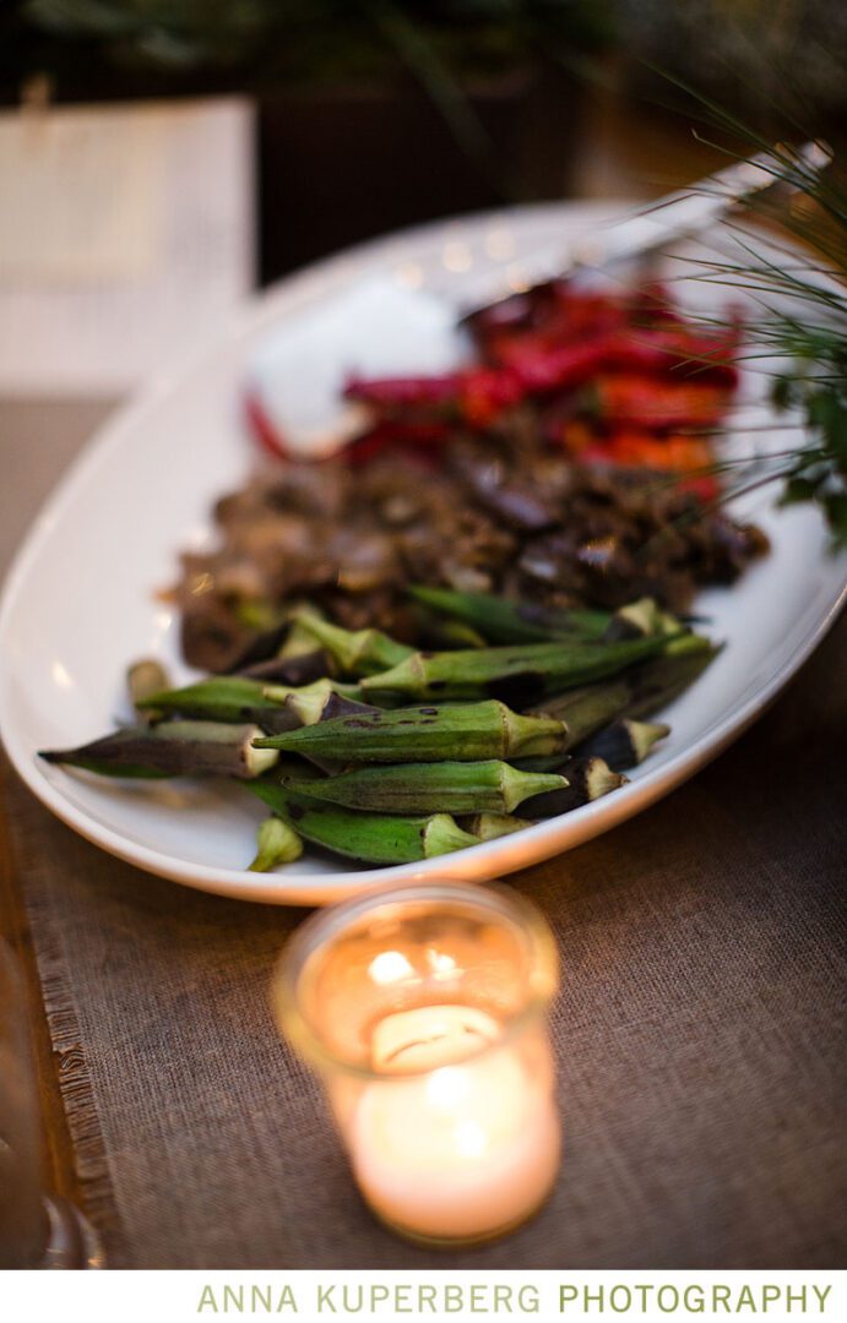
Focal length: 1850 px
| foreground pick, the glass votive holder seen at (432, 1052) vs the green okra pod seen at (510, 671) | The glass votive holder. |
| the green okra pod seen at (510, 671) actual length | 9.0 centimeters. |
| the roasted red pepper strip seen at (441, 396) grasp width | 1.7 centimeters. |
